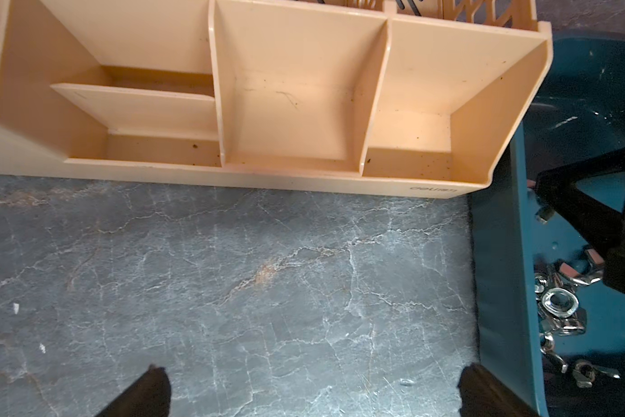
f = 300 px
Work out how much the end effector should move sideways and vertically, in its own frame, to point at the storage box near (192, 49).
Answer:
Aligning the claw with the storage box near (192, 49) in the end effector's frame takes 2.6 inches to the left and 3.4 inches up.
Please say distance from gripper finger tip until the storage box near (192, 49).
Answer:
Distance from the claw tips to the storage box near (192, 49) is estimated at 6.5 inches.
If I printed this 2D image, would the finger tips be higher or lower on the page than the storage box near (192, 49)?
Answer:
In the 2D image, the finger tips appear lower than the storage box near (192, 49).
